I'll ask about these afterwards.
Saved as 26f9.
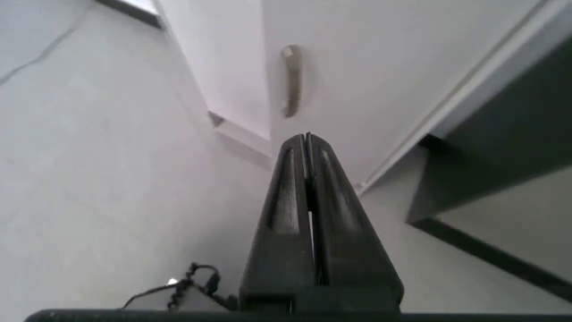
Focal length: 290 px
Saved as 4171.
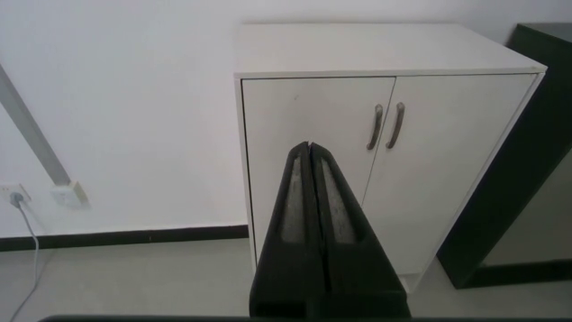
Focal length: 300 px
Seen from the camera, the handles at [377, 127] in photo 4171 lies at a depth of 49.2 centimetres.
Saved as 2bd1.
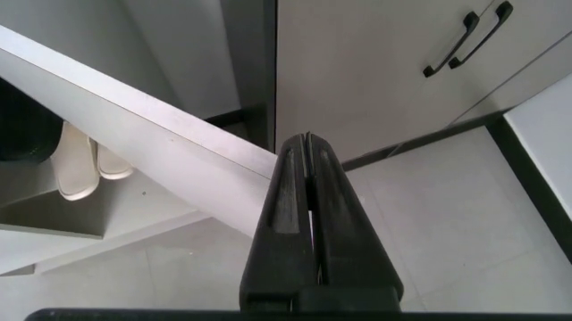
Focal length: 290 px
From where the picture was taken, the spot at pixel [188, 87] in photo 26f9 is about 106.1 centimetres away.
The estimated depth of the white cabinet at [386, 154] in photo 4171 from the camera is 54.0 centimetres.
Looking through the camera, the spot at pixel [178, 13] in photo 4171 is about 59.9 centimetres away.
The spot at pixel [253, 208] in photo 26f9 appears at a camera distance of 91.1 centimetres.
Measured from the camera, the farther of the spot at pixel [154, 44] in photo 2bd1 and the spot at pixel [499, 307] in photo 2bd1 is the spot at pixel [499, 307] in photo 2bd1.
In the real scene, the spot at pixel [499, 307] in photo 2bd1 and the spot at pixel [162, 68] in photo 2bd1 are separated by 128.0 centimetres, point to point.
